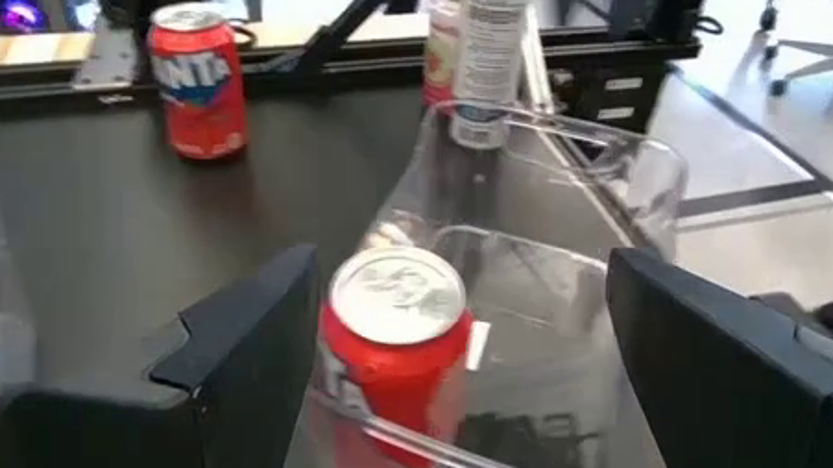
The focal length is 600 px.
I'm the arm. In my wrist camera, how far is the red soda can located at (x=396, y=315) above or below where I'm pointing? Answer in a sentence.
Jog 80mm down.
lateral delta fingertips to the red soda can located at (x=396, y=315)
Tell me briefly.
About 17mm to the left, I think.
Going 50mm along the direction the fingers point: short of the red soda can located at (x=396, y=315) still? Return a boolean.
true
